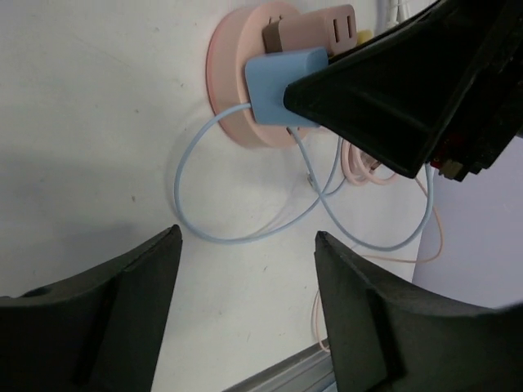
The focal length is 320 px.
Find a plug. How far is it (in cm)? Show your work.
Location: (329, 28)
Edges: (265, 45), (355, 26)
Size in the image = sqrt((355 - 265)**2 + (45 - 26)**2) = 92 px
Real size ~ 5.6 cm
Depth = focal length * real size / size in the image = 320 * 5.6 / 92 = 19.5 cm
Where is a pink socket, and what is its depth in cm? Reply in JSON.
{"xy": [237, 41], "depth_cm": 18.9}
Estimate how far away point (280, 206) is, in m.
0.30
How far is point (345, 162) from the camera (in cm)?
37.1
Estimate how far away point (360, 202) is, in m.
0.43
